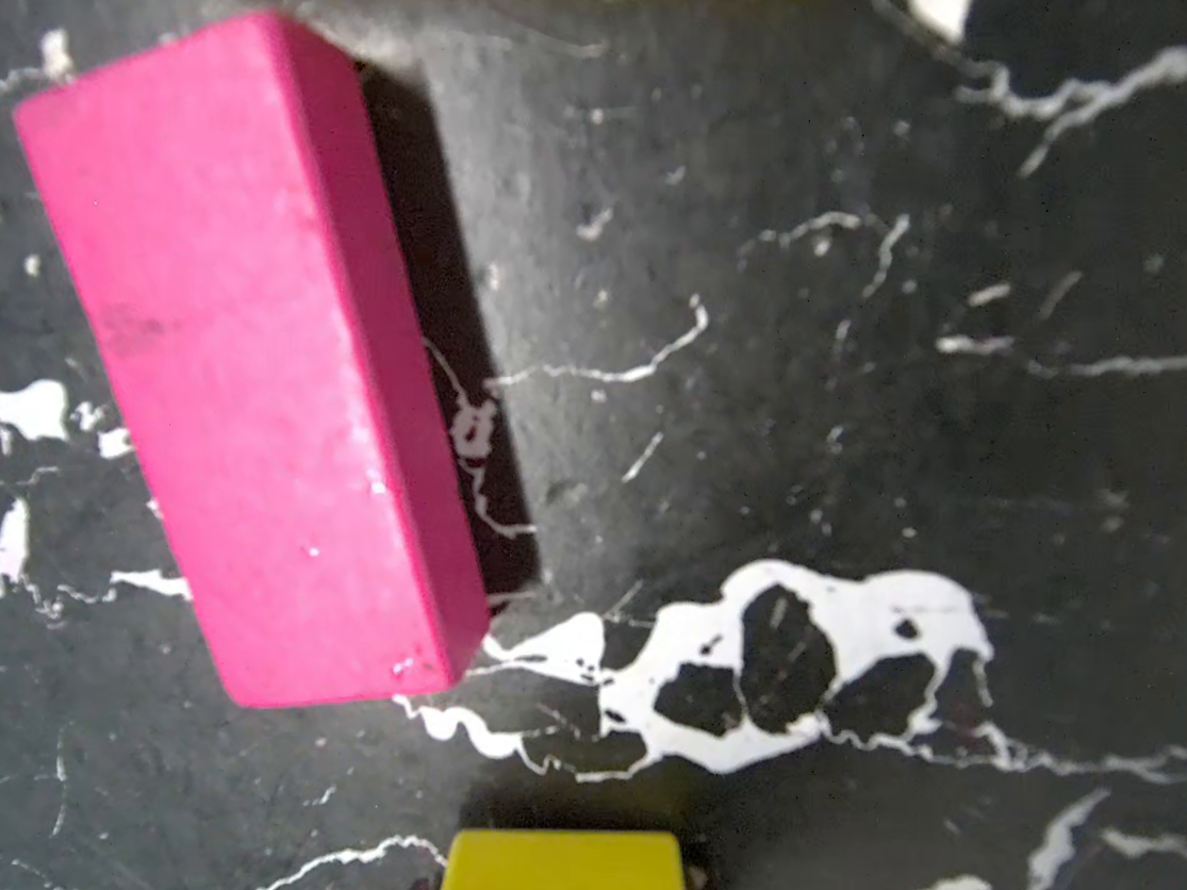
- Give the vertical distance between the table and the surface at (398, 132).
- approximately 0.0 cm
